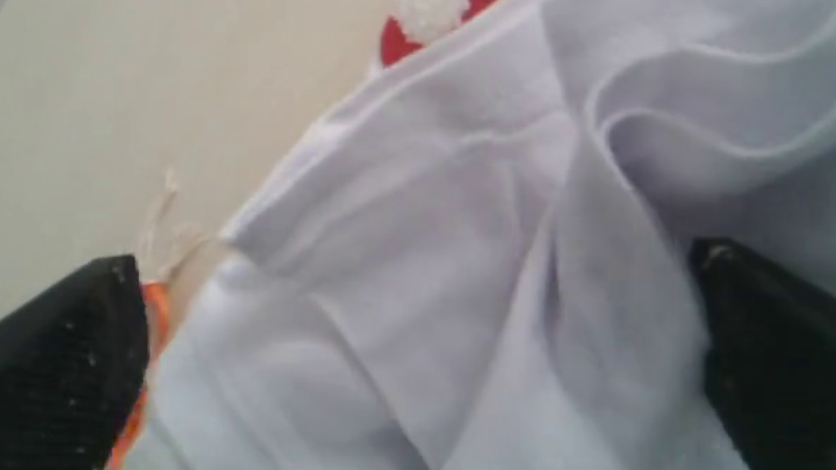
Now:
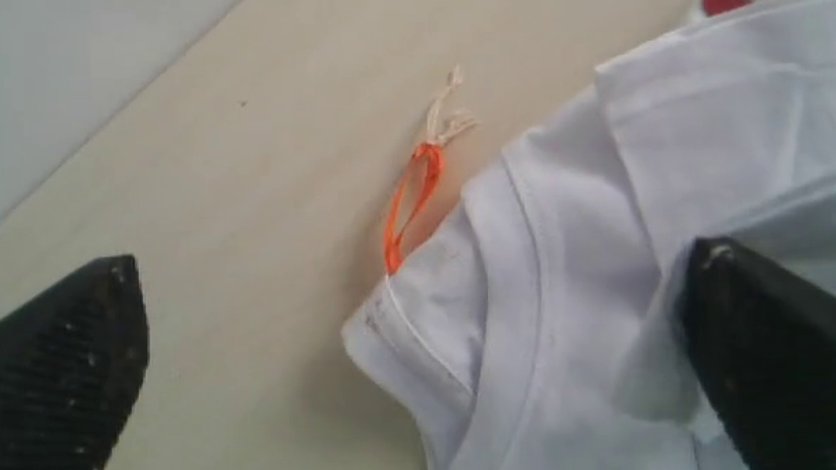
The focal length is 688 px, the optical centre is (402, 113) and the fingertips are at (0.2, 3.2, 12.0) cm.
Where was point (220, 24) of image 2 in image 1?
out of view
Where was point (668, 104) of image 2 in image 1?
[345, 223]
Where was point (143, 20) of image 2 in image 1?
out of view
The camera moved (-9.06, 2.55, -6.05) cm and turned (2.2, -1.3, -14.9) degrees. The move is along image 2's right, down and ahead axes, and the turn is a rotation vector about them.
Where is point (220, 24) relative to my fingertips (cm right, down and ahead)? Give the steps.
Same point in image 1: out of view, so can't triangulate
Depth by eye ≈ 32.4 cm
Right of the camera = (x - centre x) * depth / focal length = (220 - 402) * 32.4 / 688 = -8.6 cm
Down from the camera = (y - centre y) * depth / focal length = (24 - 113) * 32.4 / 688 = -4.2 cm
From the fingertips = (right, down, depth) - fingertips = (-8.6, -4.2, 32.4) - (0.2, 3.2, 12.0) = (-8.8, -7.4, 20.4) cm
Would closing now pinch that exact spot? no
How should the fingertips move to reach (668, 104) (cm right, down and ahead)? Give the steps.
Same point in image 1: (345, 223)
Lens distortion: small
Without the rotation = (345, 223) rotated by (-2.2, 1.3, 14.9) degrees = (330, 233)
Disparity in x = 330 - 668 = -338 px
Pixels from centre = 330 - 402 = -72 px
Depth = (focal length * move right - pixels from centre * move ahead) / disparity = (688 * (-9.06) - (-72) * (-6.05)) / (-338) = (-6233.28 - 435.6) / (-338) = -6668.88 / (-338) = 19.7 cm
Right of the camera = (x - centre x) * depth / focal length = (668 - 402) * 19.7 / 688 = 7.6 cm
Down from the camera = (y - centre y) * depth / focal length = (104 - 113) * 19.7 / 688 = -0.3 cm
From the fingertips = (right, down, depth) - fingertips = (7.6, -0.3, 19.7) - (0.2, 3.2, 12.0) = (7.4, -3.5, 7.7) cm
Would closing now pinch that exact spot? no
